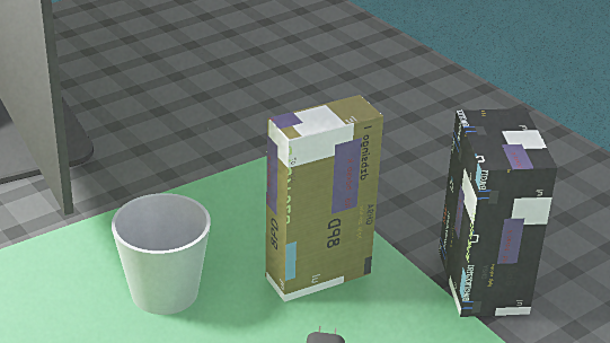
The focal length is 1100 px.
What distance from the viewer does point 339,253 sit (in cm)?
95.2

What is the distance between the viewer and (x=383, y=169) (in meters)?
1.124

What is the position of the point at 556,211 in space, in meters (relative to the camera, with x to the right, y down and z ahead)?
(0.243, 0.039, 1.074)

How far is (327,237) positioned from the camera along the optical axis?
93.4 centimetres

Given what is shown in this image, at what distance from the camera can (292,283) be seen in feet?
3.094

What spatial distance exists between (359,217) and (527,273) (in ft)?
0.482

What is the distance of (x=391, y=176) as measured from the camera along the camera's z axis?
111.4 centimetres

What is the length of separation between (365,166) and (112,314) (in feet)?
0.819

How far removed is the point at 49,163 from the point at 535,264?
413mm

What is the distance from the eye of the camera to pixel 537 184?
0.870m

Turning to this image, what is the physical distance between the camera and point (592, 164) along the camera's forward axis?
1.144 m

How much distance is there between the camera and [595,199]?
3.587 ft

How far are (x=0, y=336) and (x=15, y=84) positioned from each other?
0.730 ft

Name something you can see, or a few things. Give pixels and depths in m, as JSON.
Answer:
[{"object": "box", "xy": [495, 211], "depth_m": 0.881}]

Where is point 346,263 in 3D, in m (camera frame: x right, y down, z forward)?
(0.036, 0.080, 0.963)
